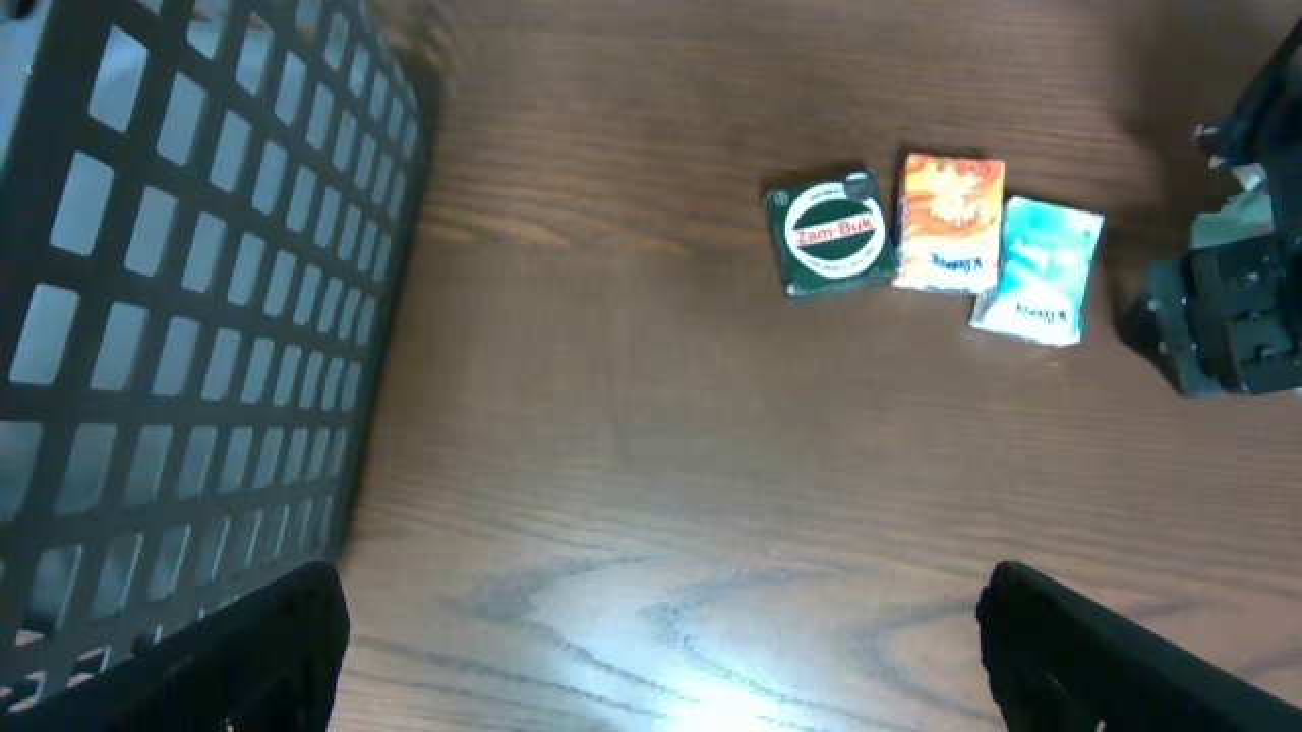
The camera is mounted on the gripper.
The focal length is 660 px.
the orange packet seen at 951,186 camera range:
365 millimetres.
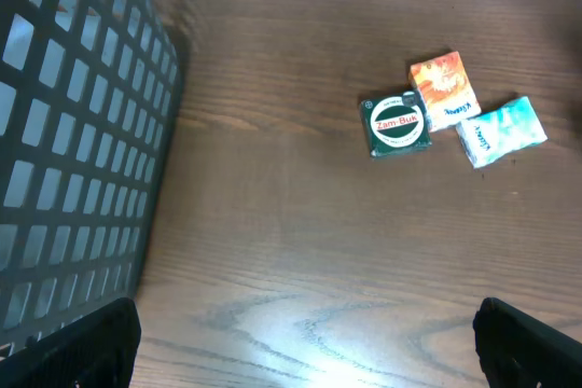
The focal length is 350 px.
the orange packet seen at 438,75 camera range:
372 millimetres.
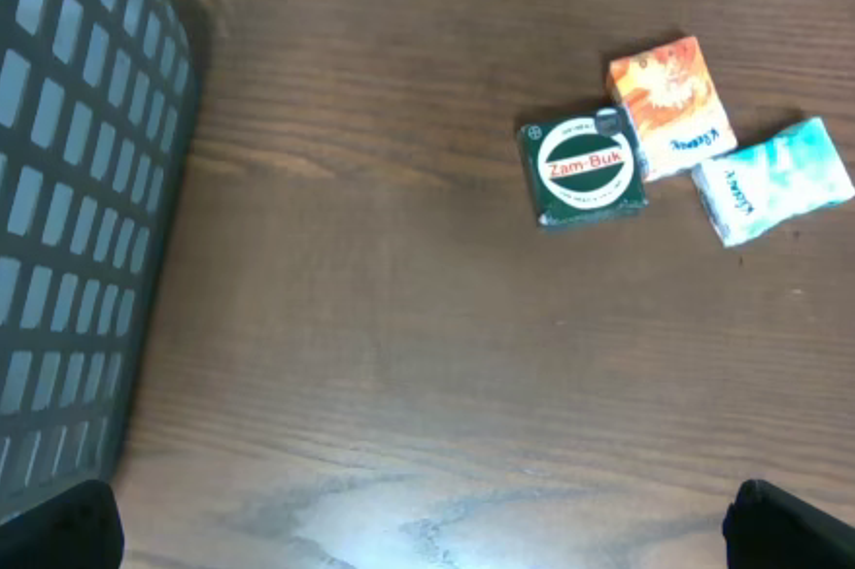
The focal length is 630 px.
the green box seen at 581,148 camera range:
373 millimetres.
